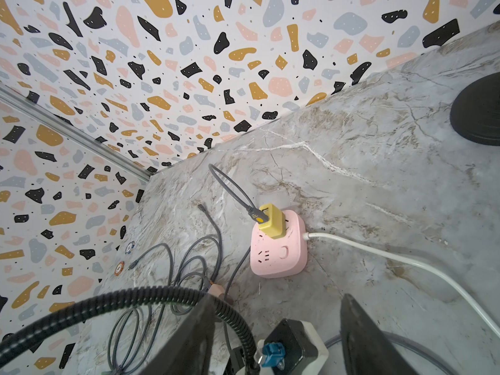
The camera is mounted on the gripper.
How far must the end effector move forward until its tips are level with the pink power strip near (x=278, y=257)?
~189 mm
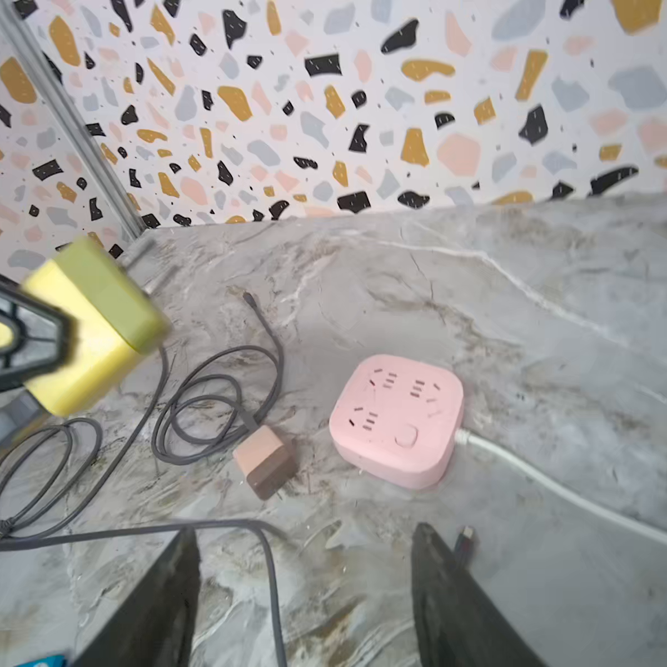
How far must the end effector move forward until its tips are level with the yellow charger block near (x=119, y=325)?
~47 mm
